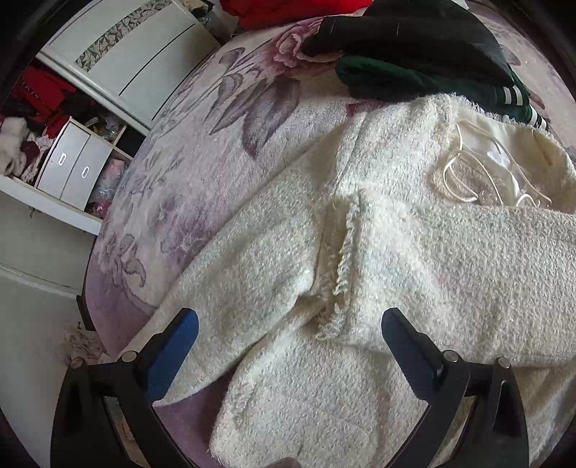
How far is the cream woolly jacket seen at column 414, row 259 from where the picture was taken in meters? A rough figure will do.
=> 0.17 m
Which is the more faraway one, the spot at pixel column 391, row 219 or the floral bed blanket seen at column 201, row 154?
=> the floral bed blanket seen at column 201, row 154
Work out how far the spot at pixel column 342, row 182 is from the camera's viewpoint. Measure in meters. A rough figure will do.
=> 0.19 m
